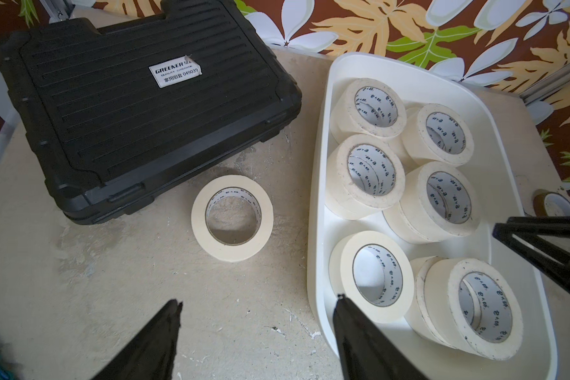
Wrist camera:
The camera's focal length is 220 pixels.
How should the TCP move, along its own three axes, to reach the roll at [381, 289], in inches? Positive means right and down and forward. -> [7.4, 7.9, 6.9]
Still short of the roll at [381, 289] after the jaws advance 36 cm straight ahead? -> no
